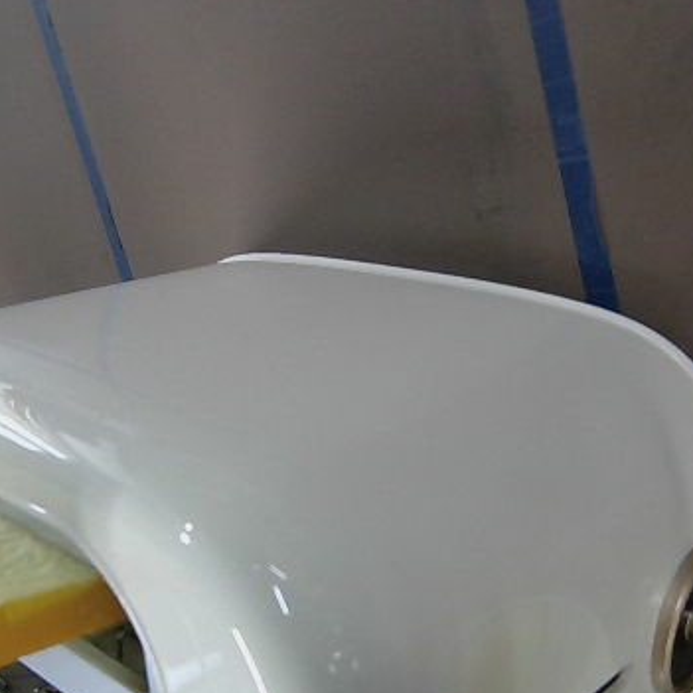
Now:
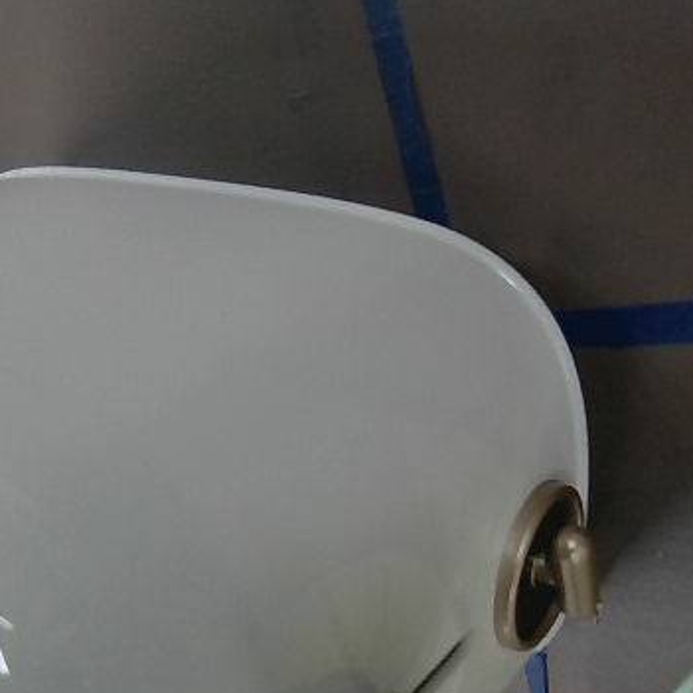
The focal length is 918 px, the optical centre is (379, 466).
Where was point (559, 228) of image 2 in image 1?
out of view
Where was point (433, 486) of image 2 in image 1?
[631, 544]
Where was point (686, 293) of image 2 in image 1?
out of view
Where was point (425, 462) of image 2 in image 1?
[624, 523]
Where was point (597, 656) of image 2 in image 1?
out of view
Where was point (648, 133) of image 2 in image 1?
out of view
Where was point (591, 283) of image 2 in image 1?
out of view
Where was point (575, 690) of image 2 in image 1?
out of view
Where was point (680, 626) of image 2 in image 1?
out of view
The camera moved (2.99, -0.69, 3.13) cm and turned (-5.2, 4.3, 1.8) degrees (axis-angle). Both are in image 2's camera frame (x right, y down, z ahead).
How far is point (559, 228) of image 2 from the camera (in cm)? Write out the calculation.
Match in image 1: out of view, so can't triangulate
Depth ≈ 21.4 cm
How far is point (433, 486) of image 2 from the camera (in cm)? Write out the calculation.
Match in image 1: (631, 544)
Lens distortion: small
Corrected for the turn = (631, 544) rotated by (5.2, -4.3, -1.8) degrees = (559, 453)
Parallax in x = 559 − 433 = 126 px
Pixels from centre = 559 − 379 = 180 px
Depth = (focal length × move right − pixels from centre × move ahead) / parallax = (918 × 2.99 − 180 × 3.13) / 126 = (2744.82 − 563.4) / 126 = 2181.42 / 126 = 17.3 cm
